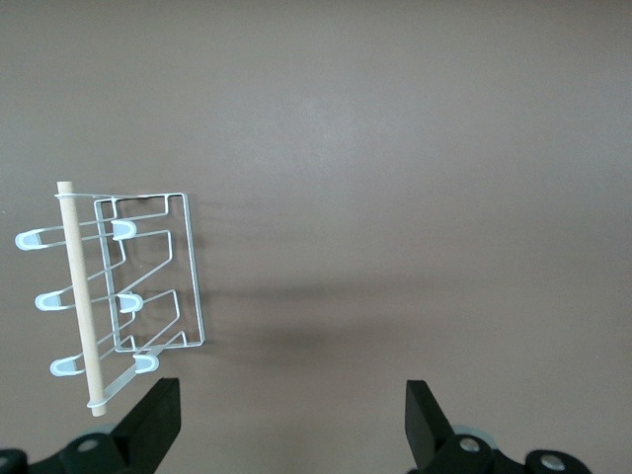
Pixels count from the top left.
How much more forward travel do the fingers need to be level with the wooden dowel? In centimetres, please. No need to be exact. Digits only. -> 22
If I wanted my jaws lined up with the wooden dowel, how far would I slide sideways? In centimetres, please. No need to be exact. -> left 24
